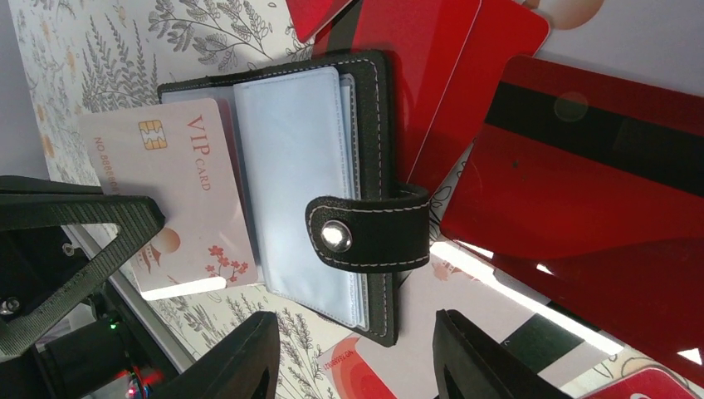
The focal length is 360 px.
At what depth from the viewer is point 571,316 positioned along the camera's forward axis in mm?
96

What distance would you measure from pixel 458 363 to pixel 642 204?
54mm

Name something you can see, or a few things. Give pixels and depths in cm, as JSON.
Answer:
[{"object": "pale card", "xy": [166, 195], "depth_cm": 15.0}, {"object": "red credit cards", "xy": [573, 183], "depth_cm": 8.6}]

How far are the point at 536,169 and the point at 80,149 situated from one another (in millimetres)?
415

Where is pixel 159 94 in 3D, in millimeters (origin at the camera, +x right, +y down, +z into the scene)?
(-108, -60, 197)

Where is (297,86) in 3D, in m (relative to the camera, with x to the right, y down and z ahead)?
(-0.020, -0.041, 0.125)

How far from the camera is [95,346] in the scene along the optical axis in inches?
13.24

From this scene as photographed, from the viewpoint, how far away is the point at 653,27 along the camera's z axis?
7.1cm

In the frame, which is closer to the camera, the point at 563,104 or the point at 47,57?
the point at 563,104

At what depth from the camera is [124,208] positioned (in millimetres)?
143

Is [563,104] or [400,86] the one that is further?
[400,86]

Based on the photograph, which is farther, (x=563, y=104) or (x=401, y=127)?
(x=401, y=127)

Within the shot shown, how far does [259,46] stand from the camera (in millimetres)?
149

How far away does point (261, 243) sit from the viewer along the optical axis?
16.6 cm

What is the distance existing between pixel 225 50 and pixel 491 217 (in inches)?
5.46

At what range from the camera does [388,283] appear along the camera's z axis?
12.6 centimetres

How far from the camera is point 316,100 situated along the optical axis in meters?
0.120

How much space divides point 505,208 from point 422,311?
0.165 ft
